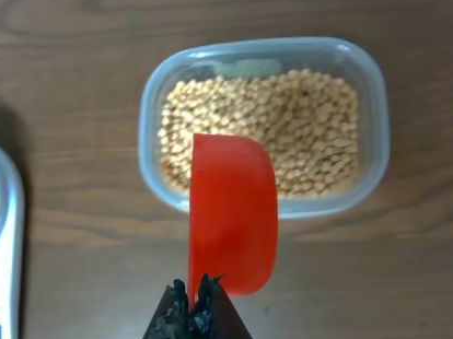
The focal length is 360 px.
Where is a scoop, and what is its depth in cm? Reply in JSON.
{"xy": [229, 224], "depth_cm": 10.4}
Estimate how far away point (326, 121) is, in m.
0.248
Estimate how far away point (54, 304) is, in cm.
31.9
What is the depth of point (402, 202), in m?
0.275
